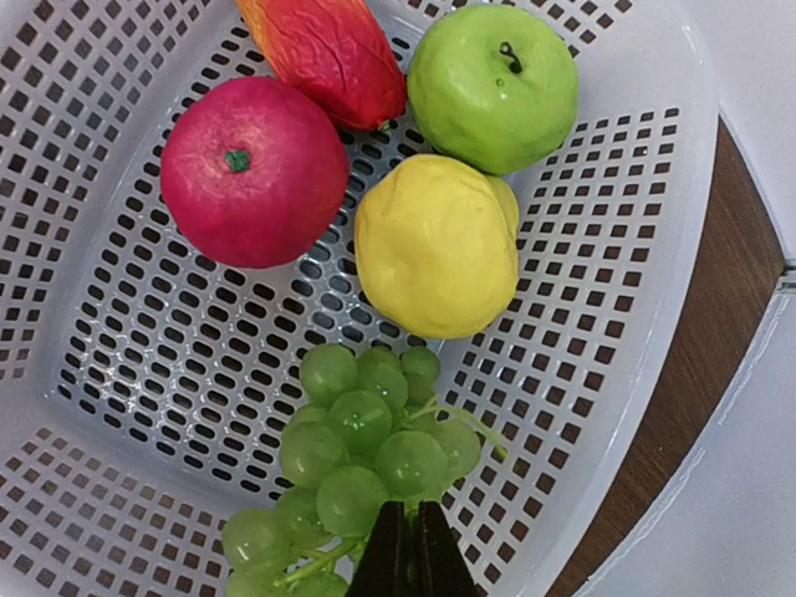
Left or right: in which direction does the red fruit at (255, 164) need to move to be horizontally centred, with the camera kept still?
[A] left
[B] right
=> B
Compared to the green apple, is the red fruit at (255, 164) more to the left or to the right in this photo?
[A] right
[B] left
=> B
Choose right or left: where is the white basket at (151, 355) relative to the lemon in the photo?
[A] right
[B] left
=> B
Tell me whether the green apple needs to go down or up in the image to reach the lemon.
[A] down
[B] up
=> A
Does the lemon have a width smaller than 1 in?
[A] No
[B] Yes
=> A
